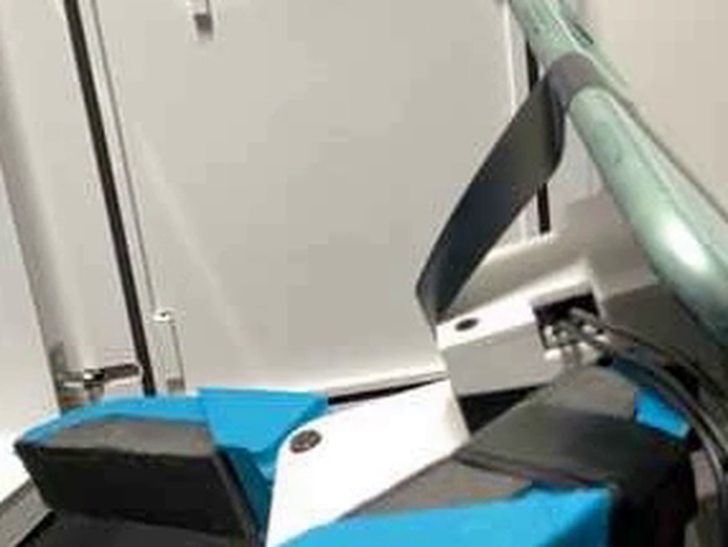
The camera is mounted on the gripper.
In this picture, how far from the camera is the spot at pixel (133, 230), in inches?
The camera is 22.6 in from the spot at pixel (133, 230).
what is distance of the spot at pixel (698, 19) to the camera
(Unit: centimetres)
64.1 cm, roughly.
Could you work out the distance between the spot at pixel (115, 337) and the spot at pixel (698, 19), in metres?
I get 0.368 m.
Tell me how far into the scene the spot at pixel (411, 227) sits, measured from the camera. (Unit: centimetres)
Close to 58.2 cm.
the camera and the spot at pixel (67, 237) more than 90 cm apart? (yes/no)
No
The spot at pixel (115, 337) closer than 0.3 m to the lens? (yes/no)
No
